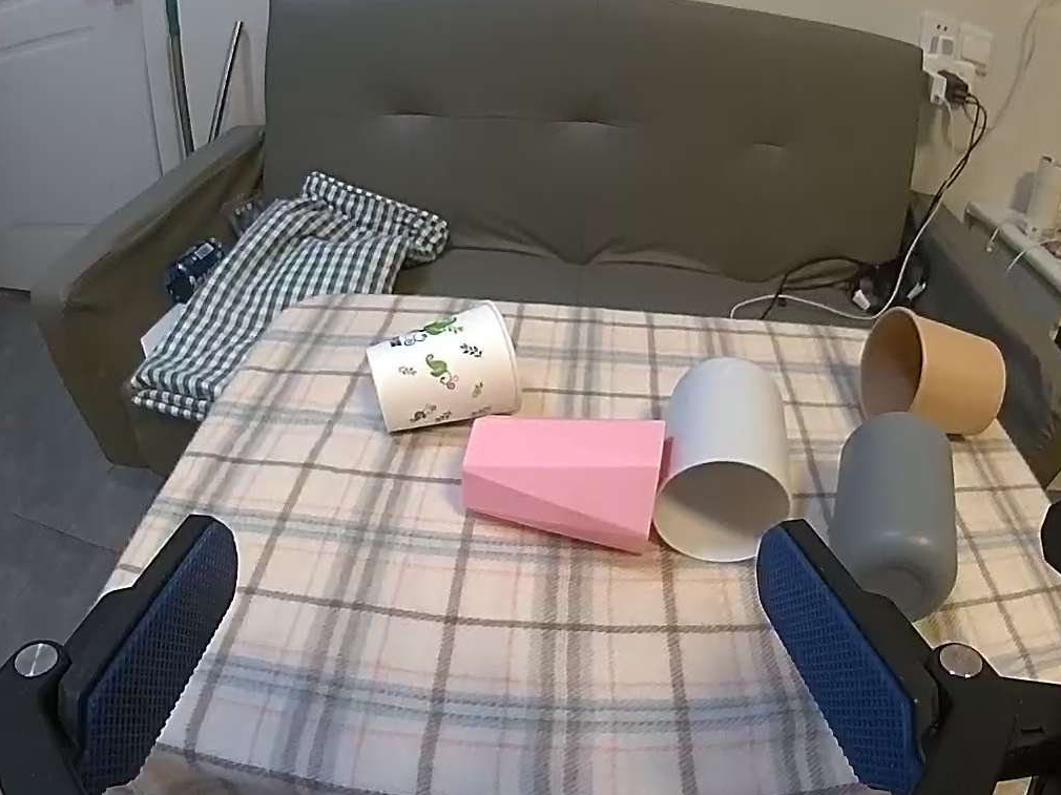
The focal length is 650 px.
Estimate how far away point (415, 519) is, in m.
0.337
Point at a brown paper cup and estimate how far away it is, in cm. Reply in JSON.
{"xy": [940, 373], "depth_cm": 35.0}
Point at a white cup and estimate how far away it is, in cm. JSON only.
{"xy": [451, 368], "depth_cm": 36.9}
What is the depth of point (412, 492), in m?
0.355
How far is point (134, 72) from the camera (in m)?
1.191
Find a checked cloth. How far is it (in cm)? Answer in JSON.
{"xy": [415, 657], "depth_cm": 26.3}
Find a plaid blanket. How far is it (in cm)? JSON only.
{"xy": [328, 241], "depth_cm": 96.2}
